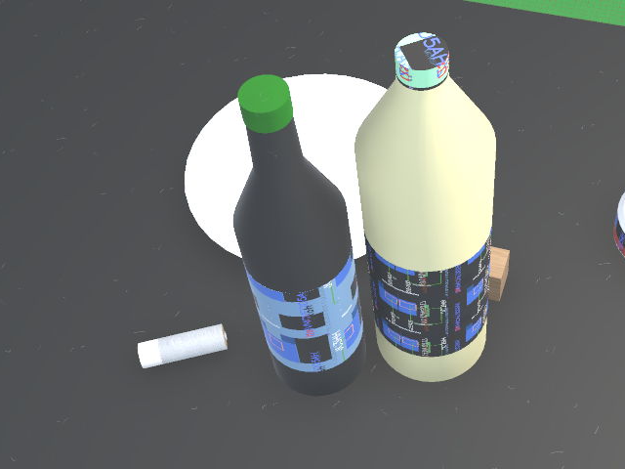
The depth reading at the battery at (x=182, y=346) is 32 inches.
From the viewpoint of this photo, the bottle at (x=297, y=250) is 25 inches away.
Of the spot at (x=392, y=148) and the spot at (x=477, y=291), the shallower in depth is the spot at (x=392, y=148).
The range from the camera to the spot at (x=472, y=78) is 38 inches.
